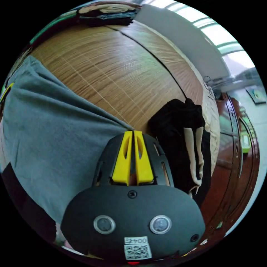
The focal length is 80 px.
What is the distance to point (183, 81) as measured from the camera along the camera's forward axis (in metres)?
0.369

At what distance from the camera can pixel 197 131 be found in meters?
0.218

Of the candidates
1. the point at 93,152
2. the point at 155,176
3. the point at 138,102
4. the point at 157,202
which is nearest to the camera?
the point at 157,202

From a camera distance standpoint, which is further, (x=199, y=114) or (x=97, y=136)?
(x=199, y=114)

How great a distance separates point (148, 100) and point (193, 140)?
200 mm

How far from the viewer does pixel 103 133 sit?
16.0 centimetres

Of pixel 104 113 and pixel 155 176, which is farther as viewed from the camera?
pixel 104 113

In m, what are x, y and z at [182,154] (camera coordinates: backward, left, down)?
(-0.217, -0.153, 0.058)

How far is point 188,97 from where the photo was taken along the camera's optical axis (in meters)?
0.364

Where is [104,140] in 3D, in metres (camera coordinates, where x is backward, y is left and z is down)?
(-0.160, 0.066, 0.010)

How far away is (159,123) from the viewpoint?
215 millimetres

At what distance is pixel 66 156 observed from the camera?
0.122 m

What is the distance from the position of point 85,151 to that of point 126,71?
10.22 inches

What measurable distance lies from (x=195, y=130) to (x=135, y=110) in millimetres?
214

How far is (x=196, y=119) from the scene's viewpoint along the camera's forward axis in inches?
8.81

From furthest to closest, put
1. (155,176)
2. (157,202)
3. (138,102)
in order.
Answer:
(138,102) → (155,176) → (157,202)

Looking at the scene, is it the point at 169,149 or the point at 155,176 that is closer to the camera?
the point at 155,176

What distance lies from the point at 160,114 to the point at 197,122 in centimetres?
14.2

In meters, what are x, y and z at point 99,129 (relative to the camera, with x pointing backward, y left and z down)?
(-0.155, 0.075, -0.014)

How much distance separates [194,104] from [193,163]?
23.8 cm

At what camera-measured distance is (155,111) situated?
0.780 feet

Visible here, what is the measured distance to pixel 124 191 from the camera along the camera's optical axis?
4.7cm

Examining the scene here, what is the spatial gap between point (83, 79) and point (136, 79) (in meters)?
0.165
